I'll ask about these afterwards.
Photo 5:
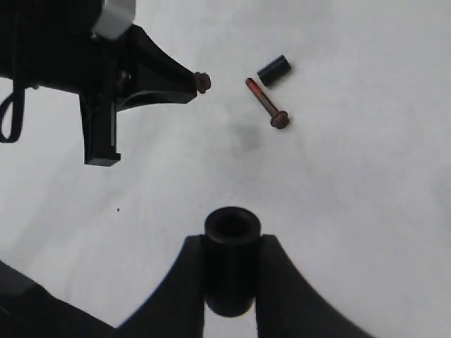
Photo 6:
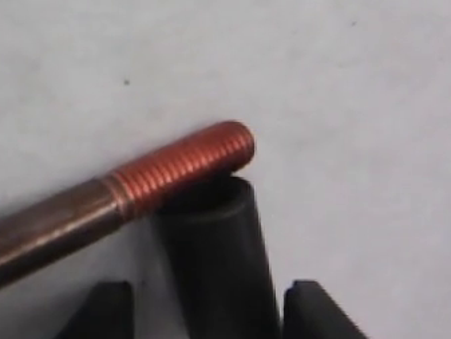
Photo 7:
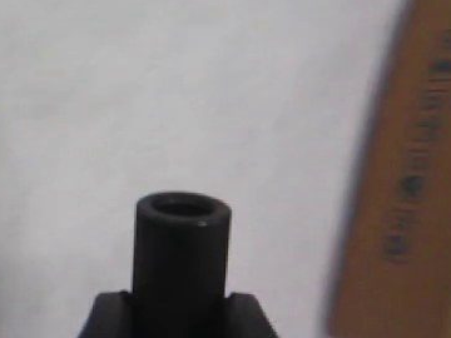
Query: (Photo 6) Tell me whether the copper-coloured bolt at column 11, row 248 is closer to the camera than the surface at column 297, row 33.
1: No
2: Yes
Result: 2
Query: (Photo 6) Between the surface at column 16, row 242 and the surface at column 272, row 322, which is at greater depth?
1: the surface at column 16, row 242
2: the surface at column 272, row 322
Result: 2
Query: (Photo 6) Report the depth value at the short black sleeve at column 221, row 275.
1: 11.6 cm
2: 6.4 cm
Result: 1
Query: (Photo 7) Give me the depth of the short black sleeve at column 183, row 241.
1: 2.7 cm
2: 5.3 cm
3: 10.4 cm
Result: 3
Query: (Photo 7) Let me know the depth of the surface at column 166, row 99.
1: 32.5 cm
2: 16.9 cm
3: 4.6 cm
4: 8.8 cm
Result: 2
